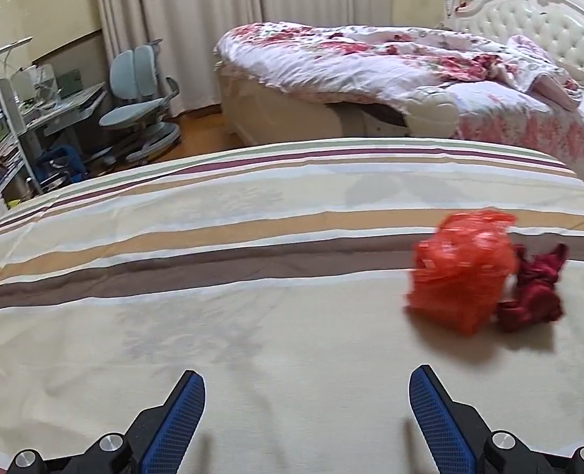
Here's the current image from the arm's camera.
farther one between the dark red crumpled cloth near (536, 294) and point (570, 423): The dark red crumpled cloth near (536, 294)
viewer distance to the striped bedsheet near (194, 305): 17.0 cm
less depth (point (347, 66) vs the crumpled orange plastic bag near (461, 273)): The crumpled orange plastic bag near (461, 273)
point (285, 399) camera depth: 12.4 cm
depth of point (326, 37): 128.7 cm
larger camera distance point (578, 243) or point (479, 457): Point (578, 243)
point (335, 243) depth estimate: 19.8 cm
